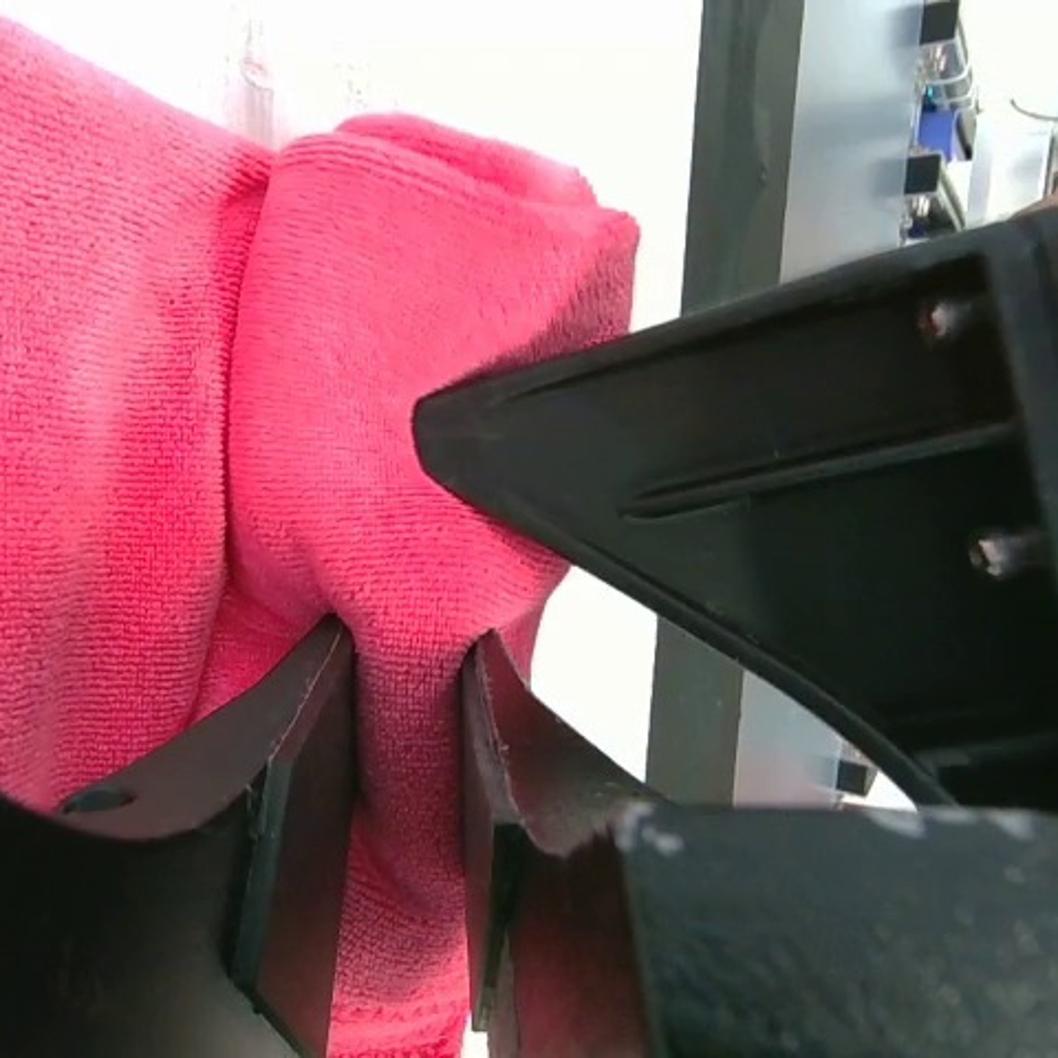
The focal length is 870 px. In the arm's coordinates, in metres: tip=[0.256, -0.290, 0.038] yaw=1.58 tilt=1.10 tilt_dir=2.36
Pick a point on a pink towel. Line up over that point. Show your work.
Pink towel: at (82, 364)
Where the gripper would land: (311, 615)
Gap right in the picture: about -0.041 m
Gap up in the picture: about 0.046 m
Picture right, in the arm's axes = (cos(yaw), sin(yaw)) = (cos(1.58), sin(1.58)) = (-0.009, 1.000)
Picture up, in the arm's axes = (-sin(yaw), cos(yaw)) = (-1.000, -0.009)
Move = gap right * picture right + gap up * picture up = -0.041 * (-0.009, 1.000) + 0.046 * (-1.000, -0.009) = (-0.046, -0.041) m
Target = tip + move = (0.256, -0.290) + (-0.046, -0.041) = (0.210, -0.331) m
Length of the move = sqrt((-0.046)^2 + (-0.041)^2) = 0.062 m
Already lined up (within 0.02 m)? 0.062 >= 0.02, so no
